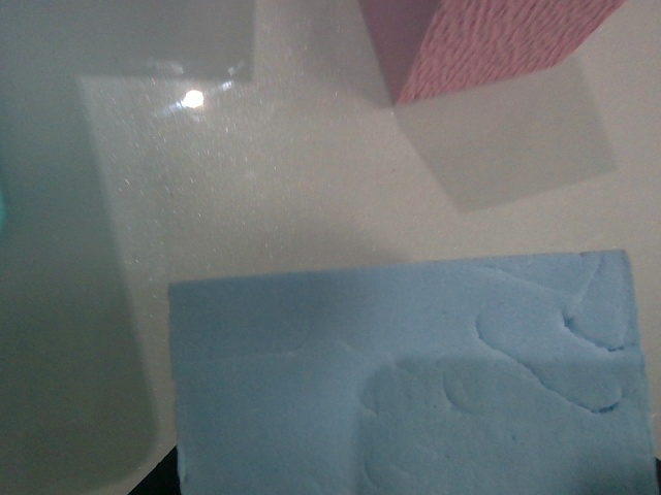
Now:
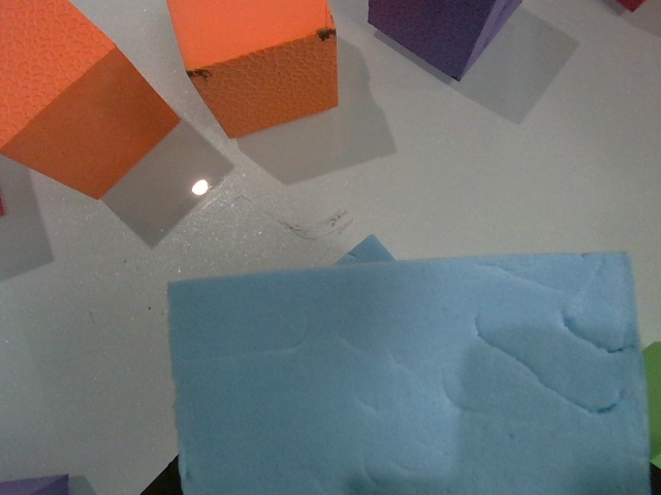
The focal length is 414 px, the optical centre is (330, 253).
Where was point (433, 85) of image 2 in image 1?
out of view
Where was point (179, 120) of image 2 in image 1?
out of view
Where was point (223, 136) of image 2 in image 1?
out of view
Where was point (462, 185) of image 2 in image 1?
out of view
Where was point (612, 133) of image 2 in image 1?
out of view
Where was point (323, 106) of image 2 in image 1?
out of view
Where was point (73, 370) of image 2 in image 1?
out of view
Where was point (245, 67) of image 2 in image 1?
out of view
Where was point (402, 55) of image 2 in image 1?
out of view
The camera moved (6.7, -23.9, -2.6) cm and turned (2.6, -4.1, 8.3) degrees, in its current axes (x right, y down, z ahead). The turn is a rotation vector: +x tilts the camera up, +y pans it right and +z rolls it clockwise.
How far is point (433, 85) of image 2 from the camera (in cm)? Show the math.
In image 1: out of view, so can't triangulate
Estimated depth ≈ 22.0 cm
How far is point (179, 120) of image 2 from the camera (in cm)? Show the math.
In image 1: out of view, so can't triangulate
Estimated depth ≈ 22.0 cm
